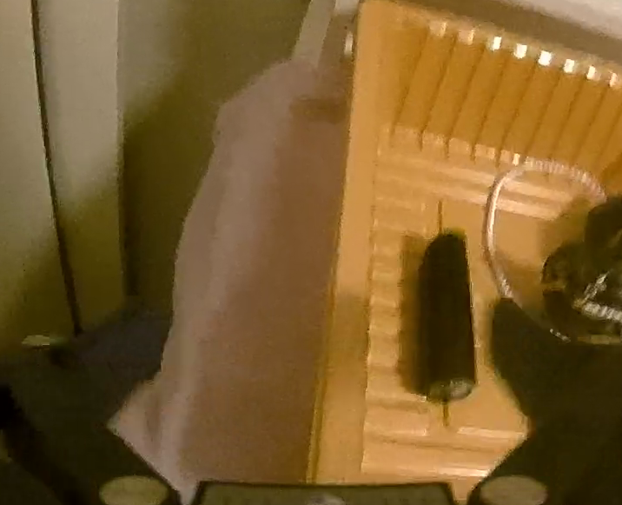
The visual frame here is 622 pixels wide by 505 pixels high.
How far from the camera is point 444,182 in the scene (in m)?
0.341

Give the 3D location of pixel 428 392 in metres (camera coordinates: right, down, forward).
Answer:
(0.047, 0.058, 0.256)

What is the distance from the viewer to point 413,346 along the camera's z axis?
0.917 feet

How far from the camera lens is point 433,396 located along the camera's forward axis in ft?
0.849

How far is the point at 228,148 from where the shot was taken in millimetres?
358

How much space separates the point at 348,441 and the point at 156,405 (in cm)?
9.4

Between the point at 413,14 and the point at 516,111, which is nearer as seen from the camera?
the point at 413,14

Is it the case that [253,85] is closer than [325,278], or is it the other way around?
[325,278]

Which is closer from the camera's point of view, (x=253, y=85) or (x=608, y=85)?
(x=608, y=85)

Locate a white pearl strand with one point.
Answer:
(492, 223)

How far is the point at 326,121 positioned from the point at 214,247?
0.328 ft

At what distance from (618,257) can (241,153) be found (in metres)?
0.196

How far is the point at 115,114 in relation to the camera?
1.629 ft

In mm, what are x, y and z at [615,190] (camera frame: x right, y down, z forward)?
(186, -34, 362)

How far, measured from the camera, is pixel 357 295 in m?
0.212

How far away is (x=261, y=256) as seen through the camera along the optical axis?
0.963ft

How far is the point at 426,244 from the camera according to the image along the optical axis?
0.313m

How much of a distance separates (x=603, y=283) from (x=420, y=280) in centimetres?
8.4

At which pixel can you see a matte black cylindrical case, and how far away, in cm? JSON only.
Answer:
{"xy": [442, 308], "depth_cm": 27.4}
